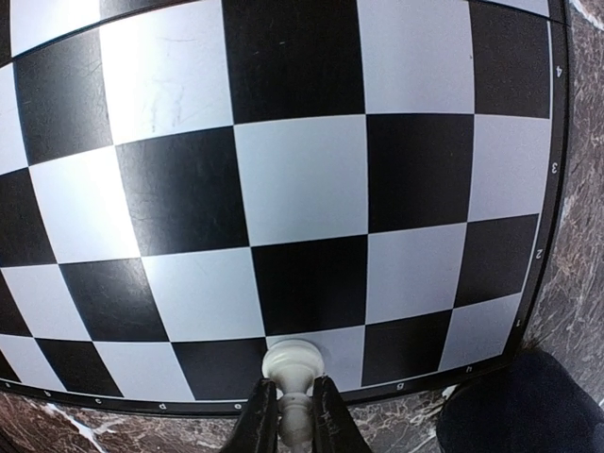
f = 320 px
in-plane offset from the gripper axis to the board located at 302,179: Right: 0.1 inches, then up: 2.5 inches.
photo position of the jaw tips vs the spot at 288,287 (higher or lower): Lower.
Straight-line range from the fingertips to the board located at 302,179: 2.6 inches.
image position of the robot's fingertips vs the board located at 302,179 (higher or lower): Lower.
